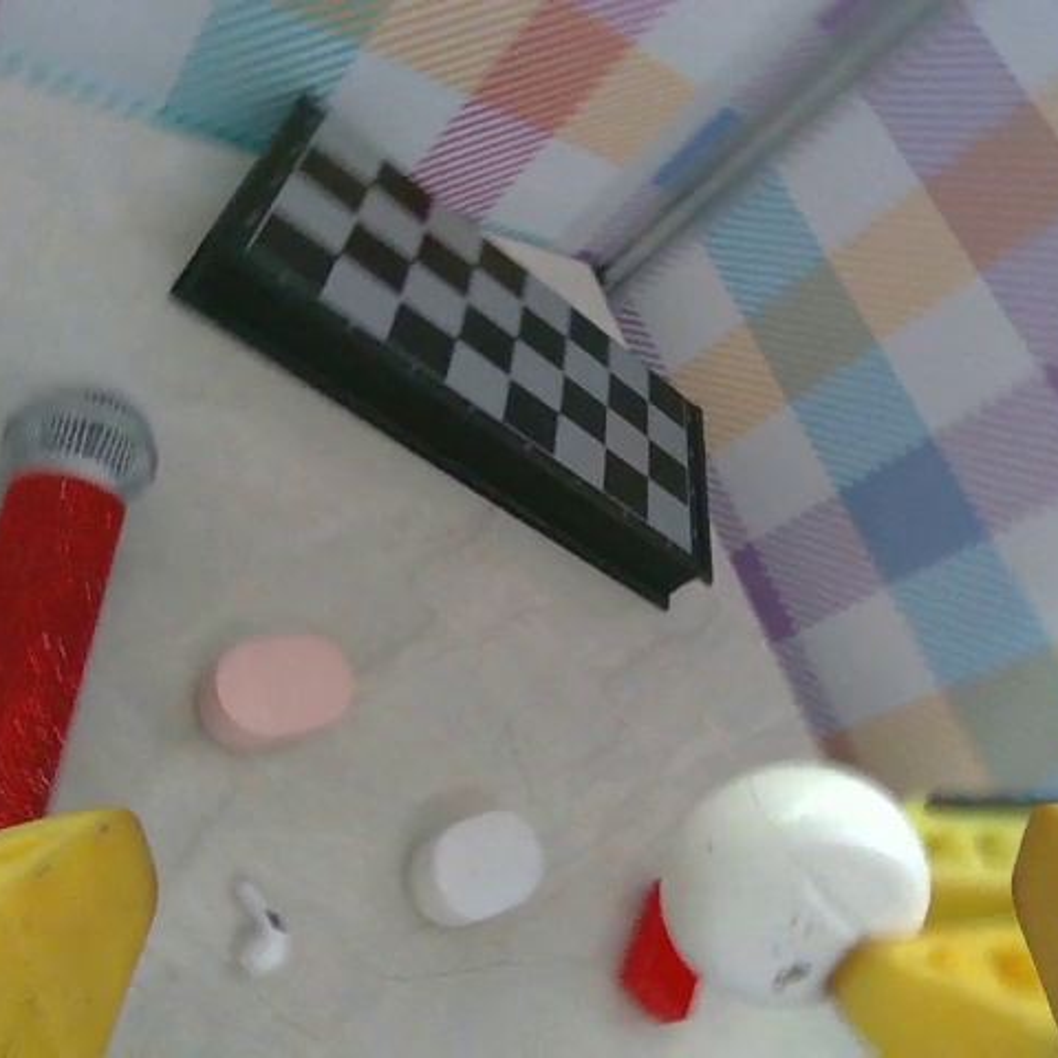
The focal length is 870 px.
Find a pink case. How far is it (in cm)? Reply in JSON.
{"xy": [276, 691], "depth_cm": 33.6}
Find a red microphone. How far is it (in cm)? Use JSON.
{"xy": [16, 640], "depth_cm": 26.6}
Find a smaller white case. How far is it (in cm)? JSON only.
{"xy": [481, 867], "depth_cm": 36.0}
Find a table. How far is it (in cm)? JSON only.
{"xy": [38, 289], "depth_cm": 37.7}
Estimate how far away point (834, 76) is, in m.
0.677
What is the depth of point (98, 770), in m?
0.301
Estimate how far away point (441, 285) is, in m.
0.521
